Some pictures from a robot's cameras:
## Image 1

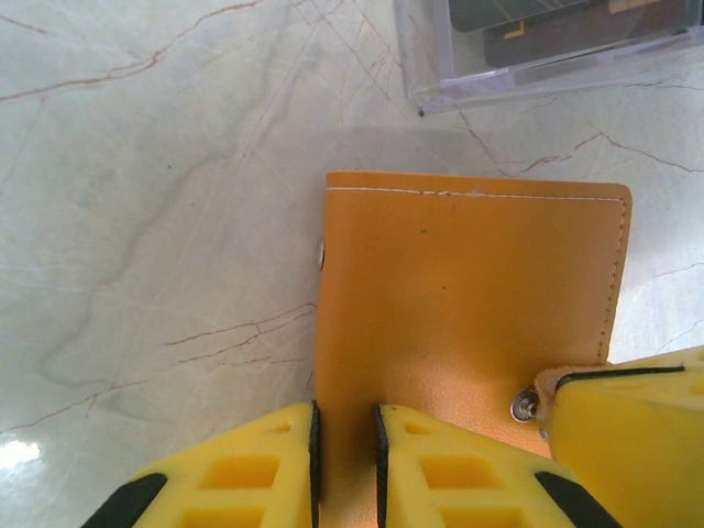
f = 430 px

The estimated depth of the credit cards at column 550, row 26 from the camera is 8.6 centimeters.
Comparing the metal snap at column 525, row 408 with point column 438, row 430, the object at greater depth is the metal snap at column 525, row 408.
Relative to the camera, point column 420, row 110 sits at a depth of 9.5 centimeters.
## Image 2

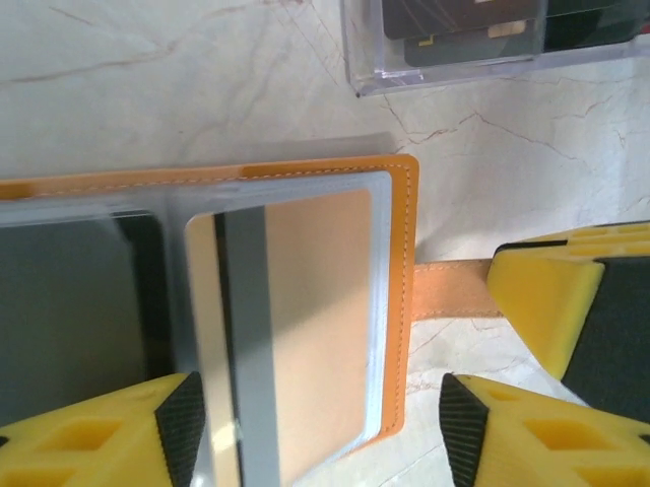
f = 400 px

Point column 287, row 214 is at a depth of 9.7 centimeters.
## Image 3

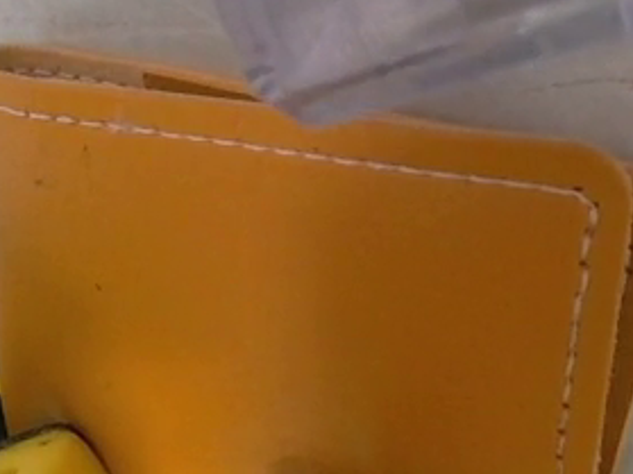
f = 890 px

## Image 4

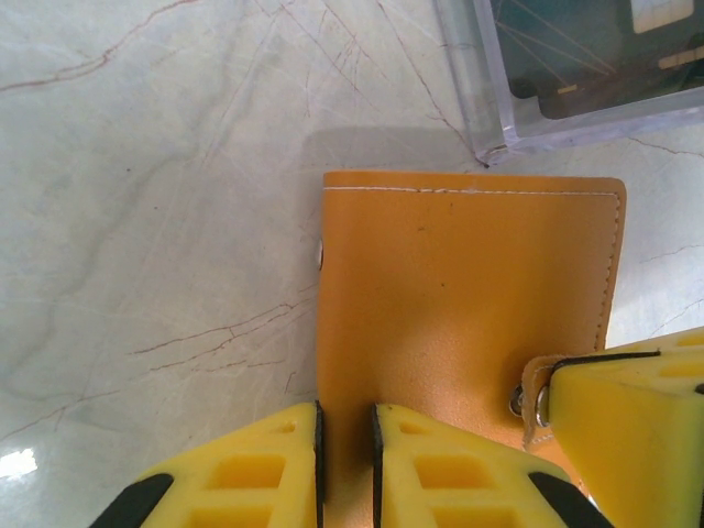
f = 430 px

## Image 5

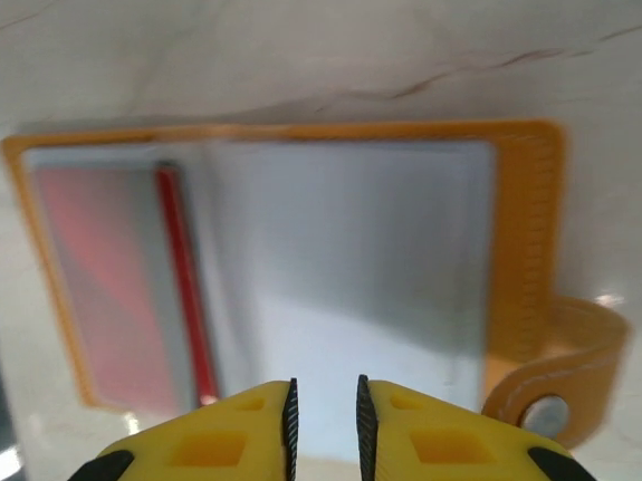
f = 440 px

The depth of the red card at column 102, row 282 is 13.9 centimeters.
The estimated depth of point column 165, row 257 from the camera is 12.5 centimeters.
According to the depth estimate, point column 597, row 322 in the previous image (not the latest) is 10.5 centimeters from the camera.
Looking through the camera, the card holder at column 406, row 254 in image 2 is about 13.0 centimeters away.
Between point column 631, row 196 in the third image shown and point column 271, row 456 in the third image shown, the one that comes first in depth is point column 631, row 196 in the third image shown.
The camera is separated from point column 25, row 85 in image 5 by 13.3 centimeters.
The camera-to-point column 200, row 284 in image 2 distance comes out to 8.5 centimeters.
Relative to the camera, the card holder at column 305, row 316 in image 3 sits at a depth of 8.8 centimeters.
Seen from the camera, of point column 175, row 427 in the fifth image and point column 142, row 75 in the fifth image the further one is point column 142, row 75 in the fifth image.
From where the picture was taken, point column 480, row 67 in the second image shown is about 10.8 centimeters away.
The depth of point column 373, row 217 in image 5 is 10.8 centimeters.
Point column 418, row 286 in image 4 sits 8.4 centimeters from the camera.
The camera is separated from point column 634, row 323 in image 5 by 10.3 centimeters.
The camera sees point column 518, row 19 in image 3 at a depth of 8.2 centimeters.
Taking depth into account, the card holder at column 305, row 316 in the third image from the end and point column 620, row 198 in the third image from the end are 3.3 centimeters apart.
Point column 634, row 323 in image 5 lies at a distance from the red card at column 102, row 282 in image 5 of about 14.8 centimeters.
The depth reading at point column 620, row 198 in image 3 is 6.9 centimeters.
